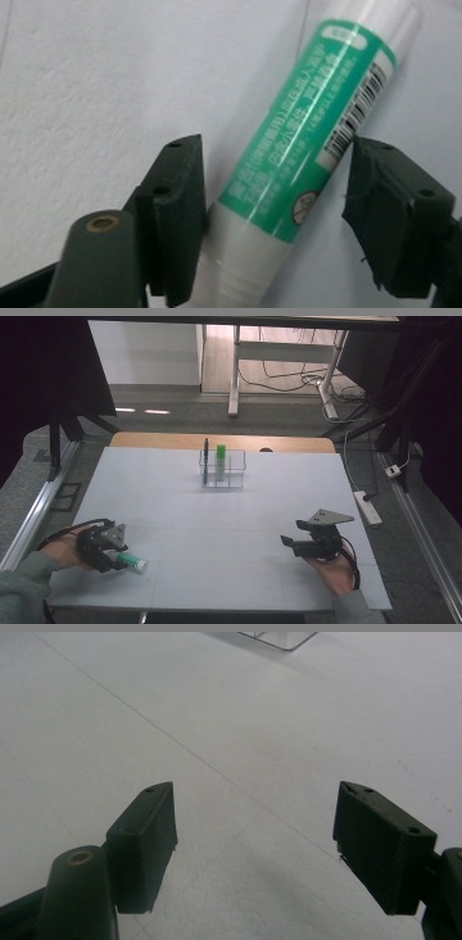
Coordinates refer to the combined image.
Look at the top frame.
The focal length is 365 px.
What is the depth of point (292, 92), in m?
0.100
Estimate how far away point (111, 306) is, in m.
0.055
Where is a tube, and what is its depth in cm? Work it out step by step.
Position in the image: (306, 157)
Endpoints: (260, 126), (333, 169)
Size in pixels = sqrt((333 - 260)^2 + (169 - 126)^2) = 85 px
Actual size: about 2.3 cm
Distance from the camera = focal length * actual size / size in pixels = 365 * 2.3 / 85 = 9.9 cm
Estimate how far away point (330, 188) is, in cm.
11.9
